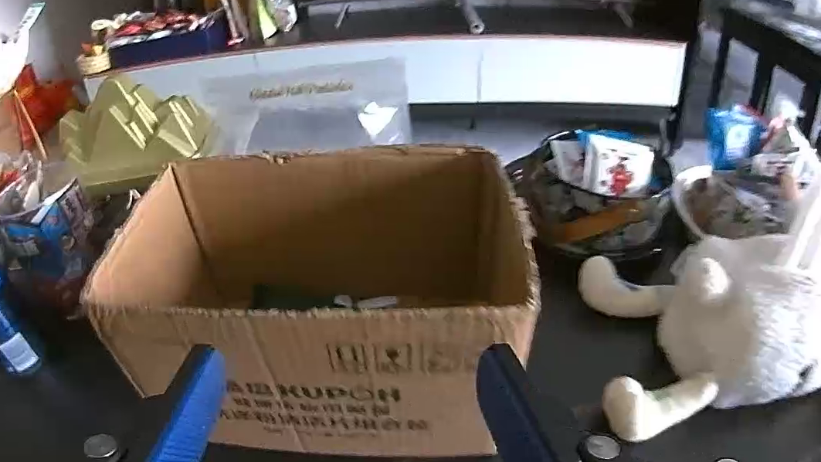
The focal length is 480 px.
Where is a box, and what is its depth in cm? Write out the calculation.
Location: (422, 225)
Opposite edges: (310, 154), (310, 451)
Size in pixels = 451 − 154 = 297 px
Physical size ≈ 19.9 cm
Depth = focal length × physical size ÷ size in pixels = 480 × 19.9 ÷ 297 = 32.2 cm
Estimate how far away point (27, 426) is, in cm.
31.8
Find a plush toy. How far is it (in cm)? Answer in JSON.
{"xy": [753, 326], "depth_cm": 22.7}
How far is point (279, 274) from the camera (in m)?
0.39
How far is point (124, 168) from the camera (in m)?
0.45
